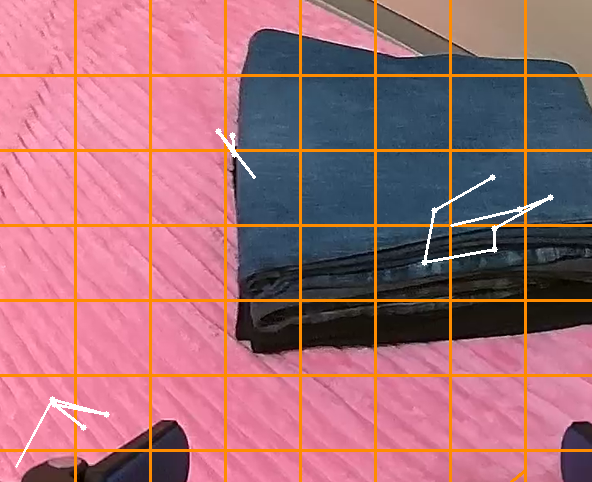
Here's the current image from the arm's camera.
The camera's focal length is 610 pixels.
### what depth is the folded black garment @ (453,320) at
around 45.7 cm

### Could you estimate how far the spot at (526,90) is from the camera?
around 49.7 cm

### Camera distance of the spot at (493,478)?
around 39.9 cm

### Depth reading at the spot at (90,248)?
around 55.2 cm

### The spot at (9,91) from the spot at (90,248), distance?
around 31.7 cm

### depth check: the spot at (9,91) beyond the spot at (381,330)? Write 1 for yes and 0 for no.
1

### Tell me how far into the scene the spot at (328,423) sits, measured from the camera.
around 43.3 cm

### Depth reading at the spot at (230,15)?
around 75.9 cm

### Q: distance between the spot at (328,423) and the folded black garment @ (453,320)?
around 12.4 cm

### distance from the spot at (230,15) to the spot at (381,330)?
around 49.3 cm

